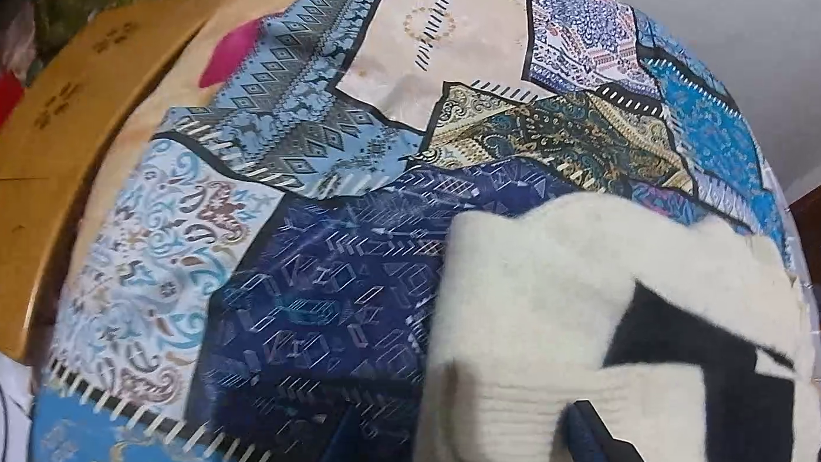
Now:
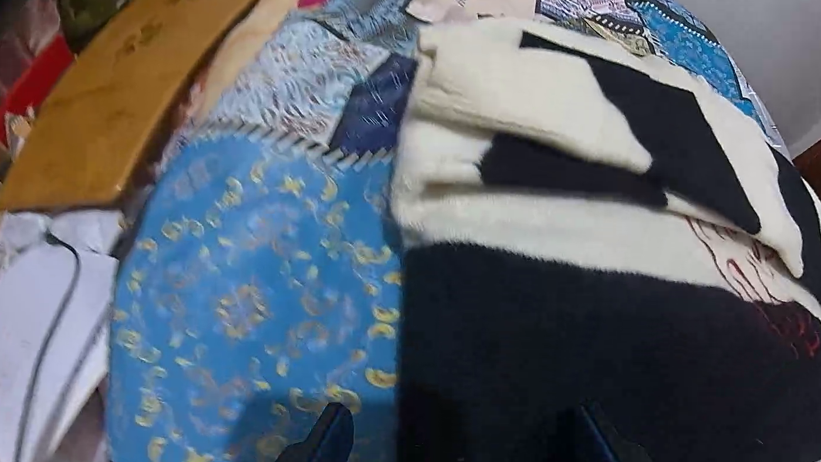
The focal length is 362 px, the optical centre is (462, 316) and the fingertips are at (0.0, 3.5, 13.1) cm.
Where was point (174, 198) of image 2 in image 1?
[49, 461]
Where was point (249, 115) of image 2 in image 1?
[86, 367]
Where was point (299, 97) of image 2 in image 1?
[142, 327]
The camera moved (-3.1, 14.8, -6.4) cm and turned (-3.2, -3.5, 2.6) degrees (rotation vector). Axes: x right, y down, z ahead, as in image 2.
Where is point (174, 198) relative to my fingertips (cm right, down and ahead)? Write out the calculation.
In image 1: (49, 461)
Lens distortion: too large to triangulate
Depth ≈ 15.4 cm
Right of the camera ≈ -17.0 cm
Down from the camera ≈ -6.9 cm
From the fingertips = (right, down, depth) − fingertips = (-17.0, -6.9, 15.4) − (0.0, 3.5, 13.1) = (-17.0, -10.4, 2.3) cm
Would closing now pinch that exact spot? no
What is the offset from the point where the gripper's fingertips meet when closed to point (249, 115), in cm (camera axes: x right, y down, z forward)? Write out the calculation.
In image 1: (86, 367)
Lens distortion: too large to triangulate
Depth ≈ 16.8 cm
Right of the camera ≈ -13.1 cm
Down from the camera ≈ -12.3 cm
From the fingertips = (right, down, depth) − fingertips = (-13.1, -12.3, 16.8) − (0.0, 3.5, 13.1) = (-13.1, -15.8, 3.7) cm
Would closing now pinch that exact spot? no
